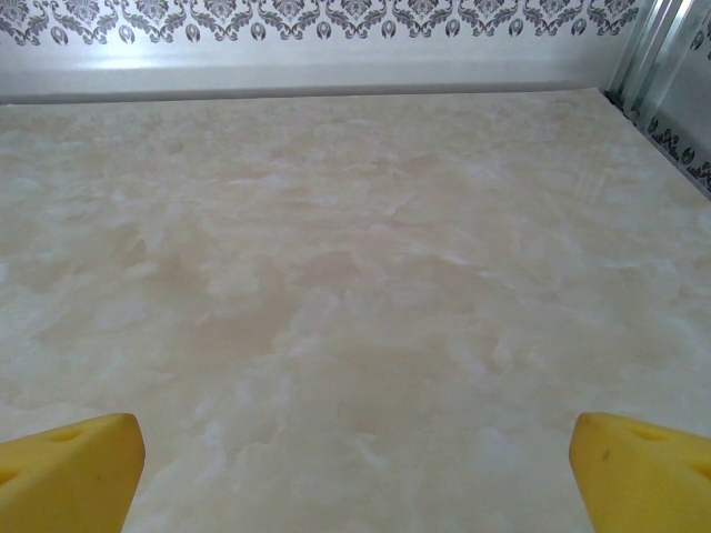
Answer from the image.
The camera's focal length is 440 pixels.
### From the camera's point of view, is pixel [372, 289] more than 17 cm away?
yes

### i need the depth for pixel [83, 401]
about 18.8 cm

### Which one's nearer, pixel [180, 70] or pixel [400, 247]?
pixel [400, 247]

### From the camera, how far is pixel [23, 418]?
about 18.3 cm

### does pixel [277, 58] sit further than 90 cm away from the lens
no

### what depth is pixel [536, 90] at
about 44.8 cm

